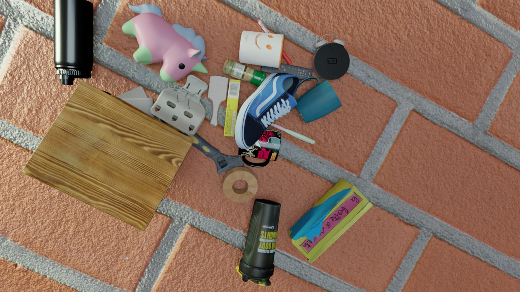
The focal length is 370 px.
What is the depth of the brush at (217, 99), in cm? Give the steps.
Edge pixels: (219, 76), (212, 126)
Actual span across the line of sight ≈ 13.5 cm
Apparent span = √((219 − 212)² + (126 − 76)²) = 50 px
Depth = focal length × actual span / apparent span = 370 × 13.5 / 50 = 99.9 cm
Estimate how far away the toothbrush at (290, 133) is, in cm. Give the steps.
Edge pixels: (270, 124), (315, 143)
Actual span across the line of sight ≈ 13.0 cm
Apparent span = √((315 − 270)² + (143 − 124)²) = 49 px
Depth = focal length × actual span / apparent span = 370 × 13.0 / 49 = 98.2 cm
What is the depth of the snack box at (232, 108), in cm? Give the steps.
Edge pixels: (235, 79), (228, 136)
Actual span across the line of sight ≈ 15.1 cm
Apparent span = √((235 − 228)² + (136 − 79)²) = 57 px
Depth = focal length × actual span / apparent span = 370 × 15.1 / 57 = 98.0 cm
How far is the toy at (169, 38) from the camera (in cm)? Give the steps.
Edge pixels: (127, 20), (207, 72)
Actual span across the line of sight ≈ 23.3 cm
Apparent span = √((207 − 127)² + (72 − 20)²) = 95 px
Depth = focal length × actual span / apparent span = 370 × 23.3 / 95 = 90.7 cm
